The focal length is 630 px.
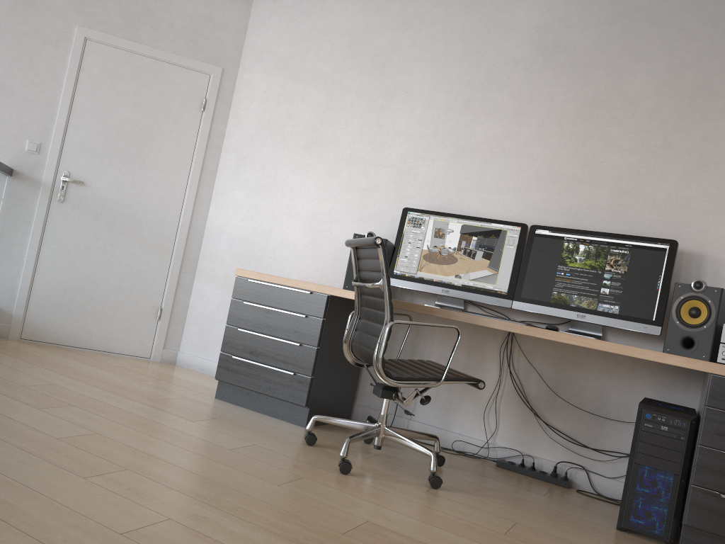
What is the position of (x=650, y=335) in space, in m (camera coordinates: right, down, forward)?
(1.42, 0.31, 3.10)

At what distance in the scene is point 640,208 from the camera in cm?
319

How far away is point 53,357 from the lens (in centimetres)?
382

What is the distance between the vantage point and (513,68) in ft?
11.8

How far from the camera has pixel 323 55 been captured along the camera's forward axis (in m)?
4.20

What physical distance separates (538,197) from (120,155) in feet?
9.16

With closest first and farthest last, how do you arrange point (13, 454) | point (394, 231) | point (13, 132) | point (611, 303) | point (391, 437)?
point (13, 454) → point (391, 437) → point (611, 303) → point (394, 231) → point (13, 132)

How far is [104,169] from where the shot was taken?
427 cm

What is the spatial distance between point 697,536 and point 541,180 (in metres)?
1.85

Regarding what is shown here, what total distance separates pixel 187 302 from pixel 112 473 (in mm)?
2471

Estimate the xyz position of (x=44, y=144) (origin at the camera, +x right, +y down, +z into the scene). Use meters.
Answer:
(-2.11, -0.84, 4.16)

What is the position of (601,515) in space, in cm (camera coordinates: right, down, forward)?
(105, 106, 275)

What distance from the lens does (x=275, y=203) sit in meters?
4.23

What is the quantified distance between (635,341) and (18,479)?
2.71 metres

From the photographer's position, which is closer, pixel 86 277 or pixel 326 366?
pixel 326 366

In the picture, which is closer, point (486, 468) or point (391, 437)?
point (391, 437)

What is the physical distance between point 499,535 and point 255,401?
1.63m

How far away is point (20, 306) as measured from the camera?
413 cm

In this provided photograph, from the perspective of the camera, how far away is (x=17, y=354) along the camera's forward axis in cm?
368

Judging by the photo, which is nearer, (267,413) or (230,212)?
(267,413)

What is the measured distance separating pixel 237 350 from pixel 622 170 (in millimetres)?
2269

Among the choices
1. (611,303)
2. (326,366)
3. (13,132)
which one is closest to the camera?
(611,303)

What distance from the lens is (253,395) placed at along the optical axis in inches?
136
